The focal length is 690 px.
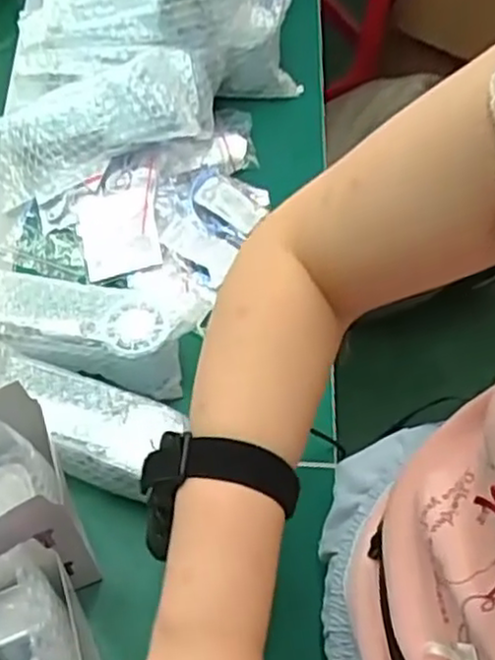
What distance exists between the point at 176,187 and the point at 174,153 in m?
0.041

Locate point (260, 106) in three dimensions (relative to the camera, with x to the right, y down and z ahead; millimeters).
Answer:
(4, -221, 802)

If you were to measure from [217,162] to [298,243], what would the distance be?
419 mm

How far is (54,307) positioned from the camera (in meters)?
0.568

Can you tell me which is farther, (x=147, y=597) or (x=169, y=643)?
(x=147, y=597)

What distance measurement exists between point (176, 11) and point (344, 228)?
472 millimetres

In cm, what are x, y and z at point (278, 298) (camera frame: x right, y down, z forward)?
(1.2, -1.2, 35.3)

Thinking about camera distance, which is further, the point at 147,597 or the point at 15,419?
the point at 147,597

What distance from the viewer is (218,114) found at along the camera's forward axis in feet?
2.539

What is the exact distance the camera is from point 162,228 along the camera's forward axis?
0.677 m

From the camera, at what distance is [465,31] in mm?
1734

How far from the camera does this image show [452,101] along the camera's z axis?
0.316 meters

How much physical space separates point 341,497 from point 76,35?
518 mm

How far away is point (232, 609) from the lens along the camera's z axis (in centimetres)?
29.1

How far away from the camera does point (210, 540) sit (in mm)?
305

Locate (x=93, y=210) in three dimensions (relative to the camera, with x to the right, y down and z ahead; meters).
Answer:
(-0.152, -0.110, 0.691)

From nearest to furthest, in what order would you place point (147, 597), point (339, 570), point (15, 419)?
point (15, 419), point (339, 570), point (147, 597)

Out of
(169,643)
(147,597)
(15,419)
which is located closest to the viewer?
(169,643)

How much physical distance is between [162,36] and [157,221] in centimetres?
18.0

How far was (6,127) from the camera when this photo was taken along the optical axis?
71.0cm

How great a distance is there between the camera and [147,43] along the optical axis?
0.735 meters

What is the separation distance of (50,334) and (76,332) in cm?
2.1

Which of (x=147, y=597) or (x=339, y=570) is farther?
(x=147, y=597)
